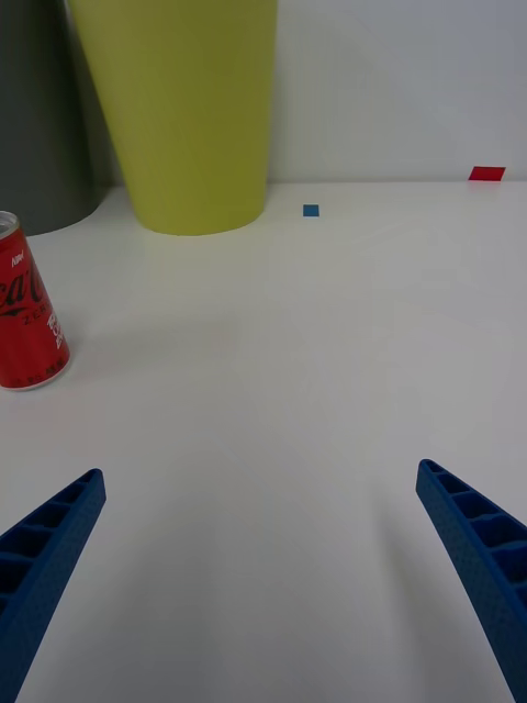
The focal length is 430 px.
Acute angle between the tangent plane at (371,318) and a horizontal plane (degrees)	0°
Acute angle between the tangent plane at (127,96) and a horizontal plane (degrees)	83°
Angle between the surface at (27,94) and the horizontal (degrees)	82°
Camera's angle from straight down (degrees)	51°
